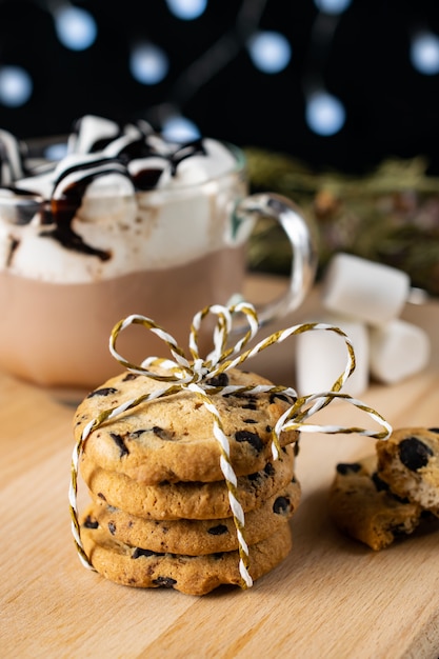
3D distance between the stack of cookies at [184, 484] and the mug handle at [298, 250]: 6 inches
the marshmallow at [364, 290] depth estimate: 19 inches
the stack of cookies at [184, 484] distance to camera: 14 inches
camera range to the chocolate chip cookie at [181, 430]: 14 inches
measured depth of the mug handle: 19 inches
